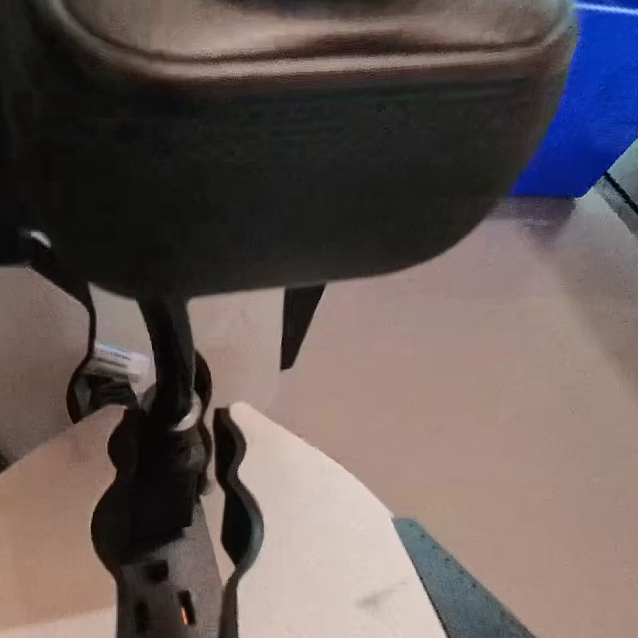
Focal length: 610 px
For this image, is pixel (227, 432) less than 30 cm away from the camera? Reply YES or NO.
YES

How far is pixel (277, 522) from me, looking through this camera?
9.0 cm

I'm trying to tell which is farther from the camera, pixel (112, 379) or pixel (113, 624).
pixel (112, 379)

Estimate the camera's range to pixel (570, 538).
25.4 cm

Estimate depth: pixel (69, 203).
5.4 cm

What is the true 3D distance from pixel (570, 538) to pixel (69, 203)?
25.2 cm

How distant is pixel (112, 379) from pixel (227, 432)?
12.2 cm

